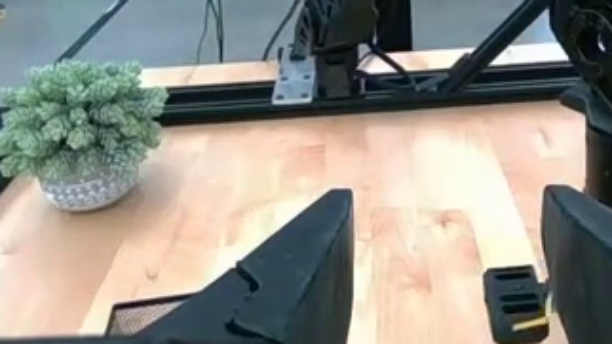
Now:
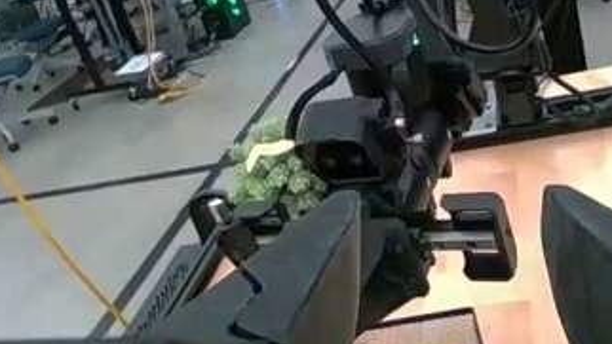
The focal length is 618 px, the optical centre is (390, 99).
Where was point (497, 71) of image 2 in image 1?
[326, 41]
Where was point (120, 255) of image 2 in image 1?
out of view
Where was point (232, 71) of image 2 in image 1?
[40, 5]
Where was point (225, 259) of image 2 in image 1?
out of view
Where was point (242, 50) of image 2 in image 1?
out of view
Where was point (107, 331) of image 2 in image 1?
out of view
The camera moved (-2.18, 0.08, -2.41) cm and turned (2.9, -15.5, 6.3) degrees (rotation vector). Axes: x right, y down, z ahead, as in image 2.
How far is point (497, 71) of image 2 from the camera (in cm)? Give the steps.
In image 1: (326, 41)
Lens distortion: small
With the camera's turn undone = (326, 41) rotated by (-2.9, 15.5, -6.3) degrees = (490, 70)
Parallax in x = 490 - 497 = -7 px, too small to triangulate
Estimated depth ≈ 78.0 cm
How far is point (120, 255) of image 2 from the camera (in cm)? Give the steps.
In image 1: out of view, so can't triangulate
Estimated depth ≈ 259.5 cm
